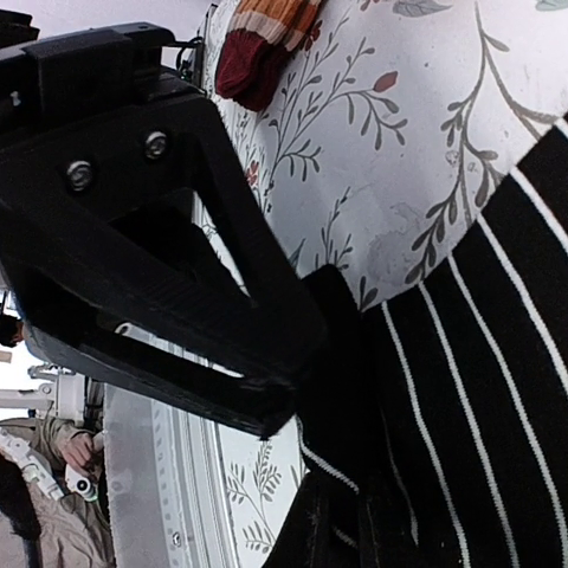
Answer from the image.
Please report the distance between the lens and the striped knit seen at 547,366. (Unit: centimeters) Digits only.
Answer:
6.3
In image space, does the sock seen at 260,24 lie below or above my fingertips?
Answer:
above
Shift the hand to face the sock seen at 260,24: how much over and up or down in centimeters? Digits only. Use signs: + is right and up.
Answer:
(-4.3, +13.3)
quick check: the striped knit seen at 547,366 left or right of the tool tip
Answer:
right
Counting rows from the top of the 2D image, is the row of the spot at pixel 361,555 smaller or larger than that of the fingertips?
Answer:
larger
